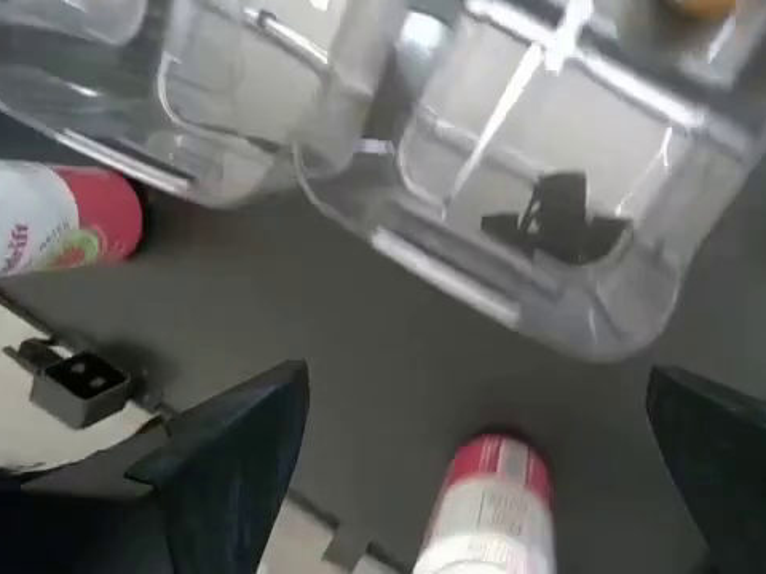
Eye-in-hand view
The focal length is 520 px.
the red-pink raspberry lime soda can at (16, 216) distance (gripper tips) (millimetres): 280
